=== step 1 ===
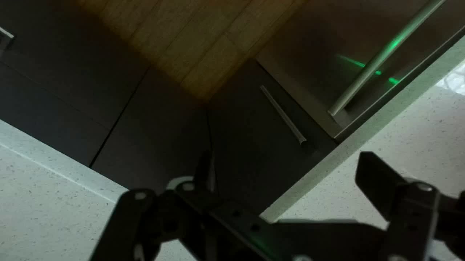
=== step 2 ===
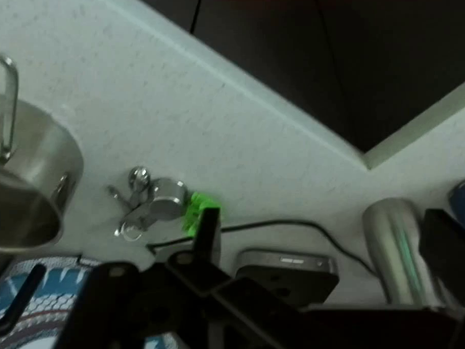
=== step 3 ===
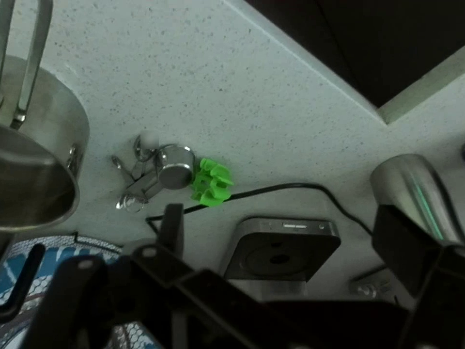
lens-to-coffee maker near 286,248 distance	62.5 cm
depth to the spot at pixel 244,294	8.9 cm
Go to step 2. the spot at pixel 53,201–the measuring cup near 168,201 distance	13.8 cm
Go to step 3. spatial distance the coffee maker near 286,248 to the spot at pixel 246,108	30.5 cm
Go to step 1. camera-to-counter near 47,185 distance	34.2 cm
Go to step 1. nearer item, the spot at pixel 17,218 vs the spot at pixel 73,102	The spot at pixel 17,218
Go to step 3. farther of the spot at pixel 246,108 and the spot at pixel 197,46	The spot at pixel 246,108
